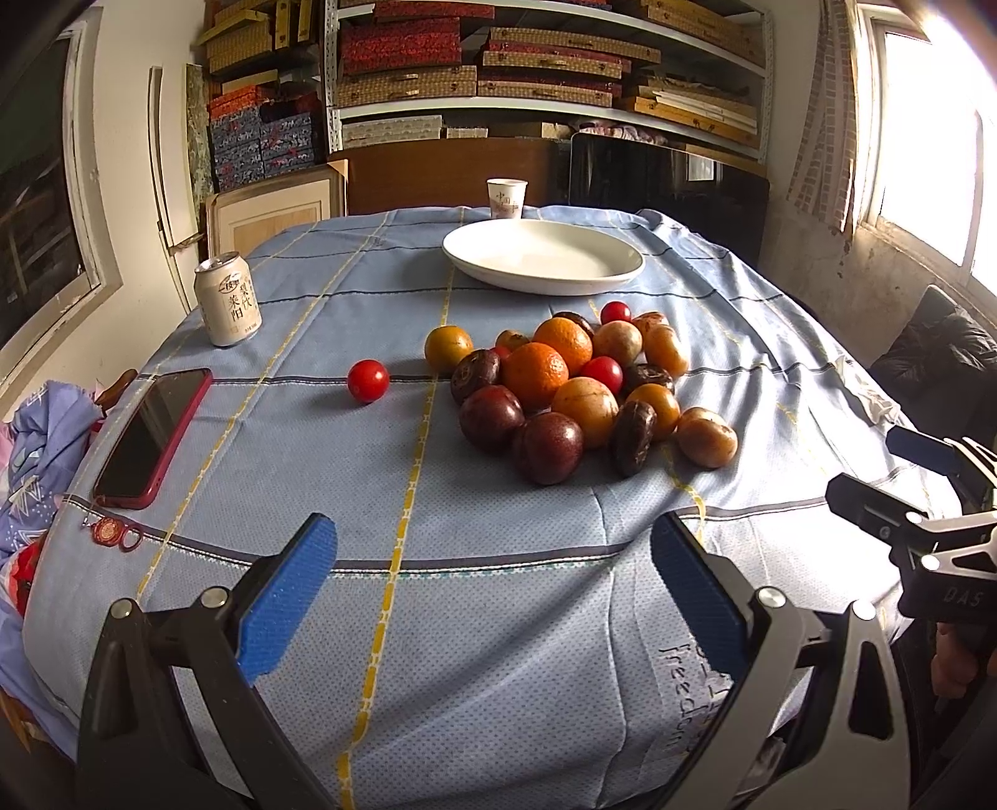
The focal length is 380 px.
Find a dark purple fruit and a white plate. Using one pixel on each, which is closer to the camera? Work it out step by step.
Dark purple fruit: at (548, 445), depth ≈ 19.7 cm
White plate: at (541, 257), depth ≈ 49.8 cm
Comparison: 19.7 < 49.8
Closer: dark purple fruit
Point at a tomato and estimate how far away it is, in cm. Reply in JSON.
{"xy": [368, 378], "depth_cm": 25.8}
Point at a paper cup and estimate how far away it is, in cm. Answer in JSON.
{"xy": [506, 195], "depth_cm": 60.0}
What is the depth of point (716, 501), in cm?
18.8
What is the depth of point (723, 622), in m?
0.062
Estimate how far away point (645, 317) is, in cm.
32.6
